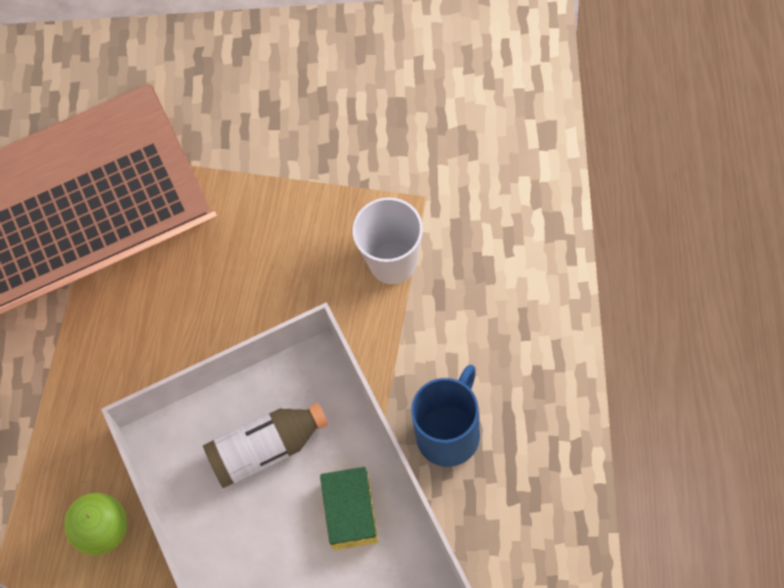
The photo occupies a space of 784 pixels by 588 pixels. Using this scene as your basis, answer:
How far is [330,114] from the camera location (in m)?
2.068

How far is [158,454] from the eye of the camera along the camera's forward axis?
6.241 feet

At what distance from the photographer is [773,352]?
278.3 cm

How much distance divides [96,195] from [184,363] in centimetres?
26.5

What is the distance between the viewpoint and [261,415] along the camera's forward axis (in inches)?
75.28

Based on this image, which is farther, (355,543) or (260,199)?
(260,199)

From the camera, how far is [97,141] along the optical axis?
2062mm

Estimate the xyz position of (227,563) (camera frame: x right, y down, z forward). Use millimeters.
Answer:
(-196, 322, 1845)

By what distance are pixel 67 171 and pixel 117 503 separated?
47.3cm

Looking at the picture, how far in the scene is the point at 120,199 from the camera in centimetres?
202.7

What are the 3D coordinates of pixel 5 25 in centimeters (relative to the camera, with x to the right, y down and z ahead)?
(-54.0, -37.4, 215.5)

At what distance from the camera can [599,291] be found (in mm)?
2849

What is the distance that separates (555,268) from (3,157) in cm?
74.9

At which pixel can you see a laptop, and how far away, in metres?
(92,195), 2.031 metres

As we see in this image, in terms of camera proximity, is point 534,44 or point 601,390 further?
point 534,44

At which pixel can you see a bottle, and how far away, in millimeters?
[262, 442], 1839 millimeters

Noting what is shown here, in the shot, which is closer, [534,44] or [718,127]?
[534,44]

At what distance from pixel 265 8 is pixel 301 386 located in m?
0.558

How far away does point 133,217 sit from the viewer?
2015 millimetres
